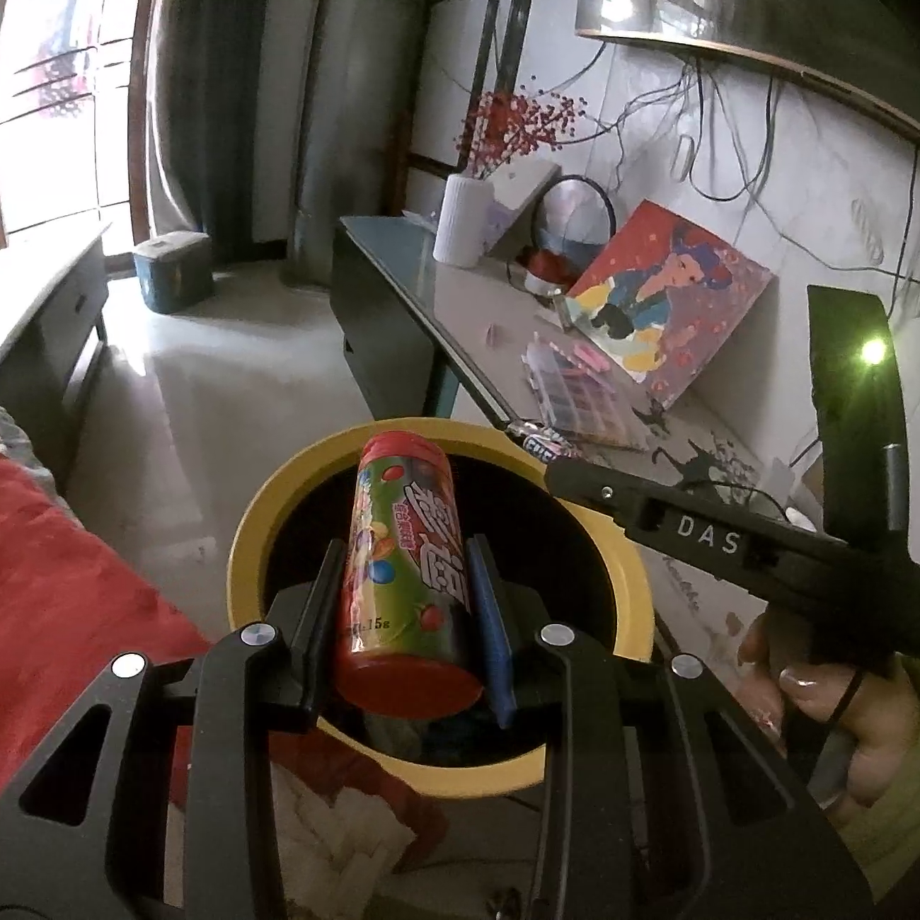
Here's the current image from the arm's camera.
[INFO] more distant: the bin or the candy tube: the bin
[INFO] point-to-point distance the candy tube at (403,567)–the bin at (248,538): 178 mm
[INFO] the candy tube grip opening: 28 mm
